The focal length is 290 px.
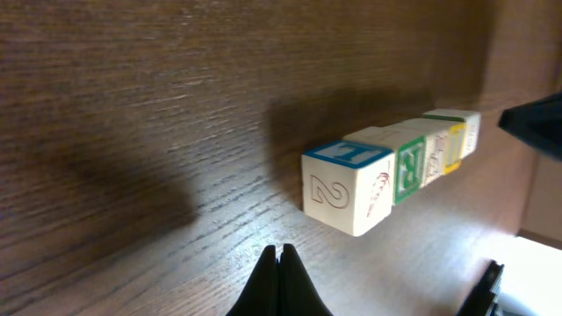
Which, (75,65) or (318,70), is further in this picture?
(318,70)

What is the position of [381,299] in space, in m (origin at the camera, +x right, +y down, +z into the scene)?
(0.079, 0.112, 0.225)

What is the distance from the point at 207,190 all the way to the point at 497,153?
440mm

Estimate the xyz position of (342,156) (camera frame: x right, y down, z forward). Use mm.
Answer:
(26, -1, 122)

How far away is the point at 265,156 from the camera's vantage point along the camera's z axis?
11.6 centimetres

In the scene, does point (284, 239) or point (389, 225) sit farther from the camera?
point (389, 225)

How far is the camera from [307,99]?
0.12m

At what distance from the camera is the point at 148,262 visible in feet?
0.30

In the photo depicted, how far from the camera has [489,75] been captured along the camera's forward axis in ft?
0.97

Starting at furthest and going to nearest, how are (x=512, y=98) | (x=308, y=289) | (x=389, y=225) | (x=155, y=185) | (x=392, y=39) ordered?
(x=512, y=98), (x=389, y=225), (x=392, y=39), (x=155, y=185), (x=308, y=289)

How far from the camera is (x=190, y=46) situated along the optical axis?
8.7 centimetres

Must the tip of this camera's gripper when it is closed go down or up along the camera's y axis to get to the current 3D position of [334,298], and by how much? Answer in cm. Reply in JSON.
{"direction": "down", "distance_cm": 5.3}

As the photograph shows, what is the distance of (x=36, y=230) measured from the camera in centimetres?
7.1

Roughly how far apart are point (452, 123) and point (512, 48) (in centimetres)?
25.8

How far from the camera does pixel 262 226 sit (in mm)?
123

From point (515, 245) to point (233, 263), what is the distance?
92.8 cm

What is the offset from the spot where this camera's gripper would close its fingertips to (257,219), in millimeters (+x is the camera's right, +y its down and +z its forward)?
(-9, -8, 25)

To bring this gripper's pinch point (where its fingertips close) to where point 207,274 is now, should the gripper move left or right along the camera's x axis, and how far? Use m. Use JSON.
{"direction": "left", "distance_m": 0.027}

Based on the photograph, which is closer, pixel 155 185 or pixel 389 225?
pixel 155 185

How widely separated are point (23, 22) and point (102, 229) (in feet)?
0.18

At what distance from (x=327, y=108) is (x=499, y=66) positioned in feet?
0.97

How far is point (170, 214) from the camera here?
0.308 ft

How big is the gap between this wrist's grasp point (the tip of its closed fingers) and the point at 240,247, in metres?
0.03

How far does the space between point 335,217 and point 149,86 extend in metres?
0.09

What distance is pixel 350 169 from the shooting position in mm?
110

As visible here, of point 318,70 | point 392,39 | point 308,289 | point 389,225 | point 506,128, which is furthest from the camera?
point 506,128

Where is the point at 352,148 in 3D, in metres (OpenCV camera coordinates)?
(0.032, -0.005, 0.129)
